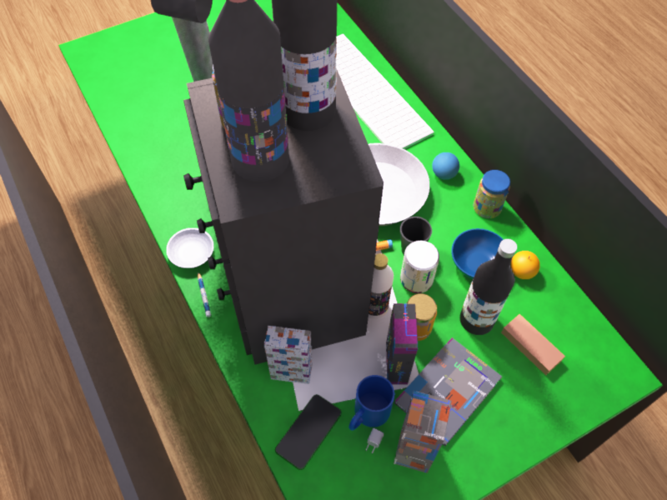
Input: Check whether the distance from the camera to the pencil at [203, 296] is below 0.9 meters.
Output: No.
Input: When you look at this picture and think about how far things are from the camera, which would you say is nearer, the box at [423, 432] or the book at [453, 383]? Answer in a sentence.
Output: That would be the box.
Input: For the spot at pixel [301, 153] and the ball at [445, 166], whose distance to the camera is larger? Answer in a sentence.
Output: The ball at [445, 166] is farther.
